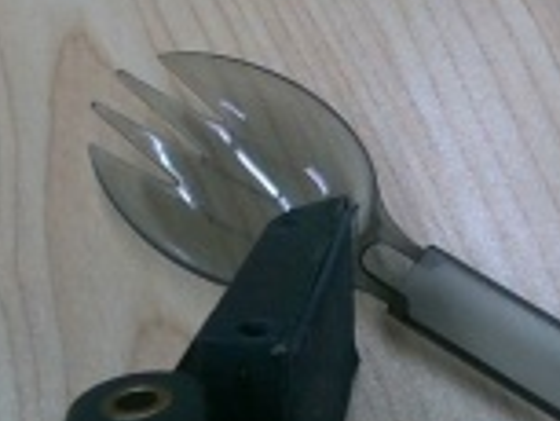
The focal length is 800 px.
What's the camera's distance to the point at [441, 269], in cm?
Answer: Looks like 10.9 centimetres.
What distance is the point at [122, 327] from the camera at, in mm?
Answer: Close to 118 millimetres.
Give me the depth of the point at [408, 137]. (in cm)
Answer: I'd estimate 12.4 centimetres.
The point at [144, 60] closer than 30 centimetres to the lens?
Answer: yes
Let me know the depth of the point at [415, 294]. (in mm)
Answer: I'd say 108 millimetres.
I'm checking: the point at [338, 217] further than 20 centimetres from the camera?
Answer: no
